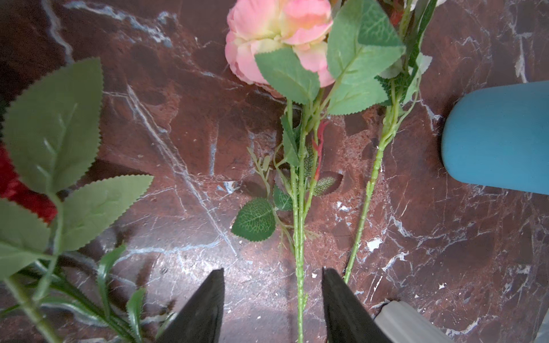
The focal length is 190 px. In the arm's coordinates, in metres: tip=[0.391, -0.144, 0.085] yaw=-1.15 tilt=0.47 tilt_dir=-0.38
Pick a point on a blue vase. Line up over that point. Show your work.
Blue vase: at (499, 136)
Where the gripper would land: (252, 236)
Gap right in the picture ≈ 0.225 m
Gap up in the picture ≈ 0.065 m
Picture right, in the arm's axes = (cos(yaw), sin(yaw)) = (cos(-1.15), sin(-1.15)) = (0.408, -0.913)
Picture up, in the arm's axes = (-sin(yaw), cos(yaw)) = (0.913, 0.408)
Move = gap right · picture right + gap up · picture up = 0.225 · (0.408, -0.913) + 0.065 · (0.913, 0.408) = (0.151, -0.179) m
New position = tip + move = (0.391, -0.144) + (0.151, -0.179) = (0.542, -0.323) m
Length of the move = √(0.151² + (-0.179)²) = 0.234 m
Already lined up (within 0.02 m)? 0.234 ≥ 0.02, so no
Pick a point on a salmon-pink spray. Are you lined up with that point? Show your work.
Salmon-pink spray: at (299, 213)
Where the gripper would land: (252, 236)
Gap right in the picture ≈ 0.043 m
Gap up in the picture ≈ 0.007 m
Picture right, in the arm's axes = (cos(yaw), sin(yaw)) = (cos(-1.15), sin(-1.15)) = (0.408, -0.913)
Picture up, in the arm's axes = (-sin(yaw), cos(yaw)) = (0.913, 0.408)
Move = gap right · picture right + gap up · picture up = 0.043 · (0.408, -0.913) + 0.007 · (0.913, 0.408) = (0.024, -0.036) m
New position = tip + move = (0.391, -0.144) + (0.024, -0.036) = (0.415, -0.180) m
Length of the move = √(0.024² + (-0.036)²) = 0.043 m
Lined up (within 0.02 m)? 0.043 ≥ 0.02, so no
